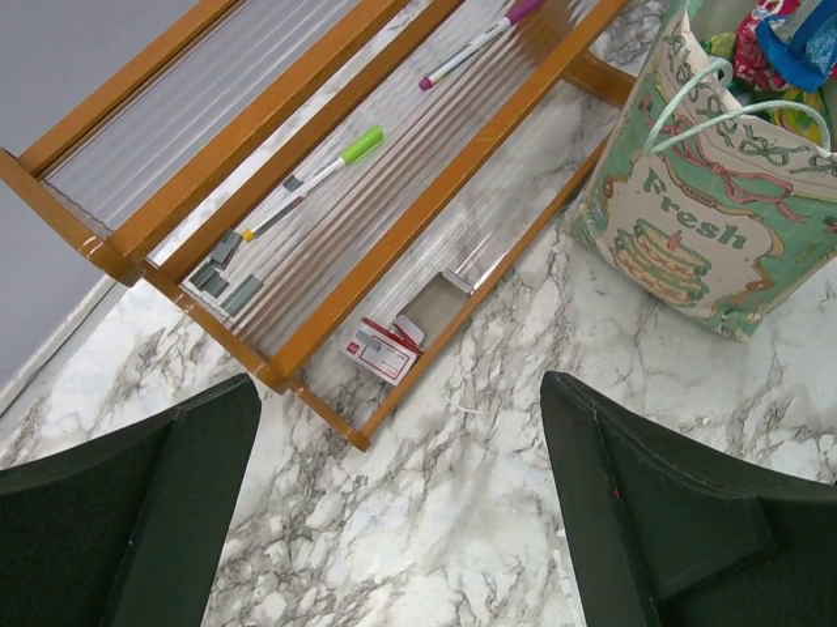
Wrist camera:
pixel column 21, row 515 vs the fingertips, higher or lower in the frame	lower
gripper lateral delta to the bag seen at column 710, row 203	right by 198 millimetres
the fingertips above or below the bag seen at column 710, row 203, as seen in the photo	below
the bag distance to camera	334 millimetres
